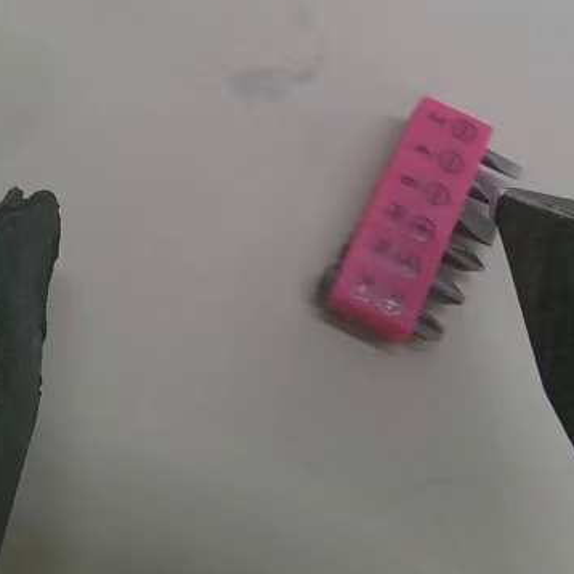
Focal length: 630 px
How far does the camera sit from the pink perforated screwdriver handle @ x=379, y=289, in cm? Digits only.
11.1

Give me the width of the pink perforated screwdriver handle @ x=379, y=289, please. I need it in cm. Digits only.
1.6

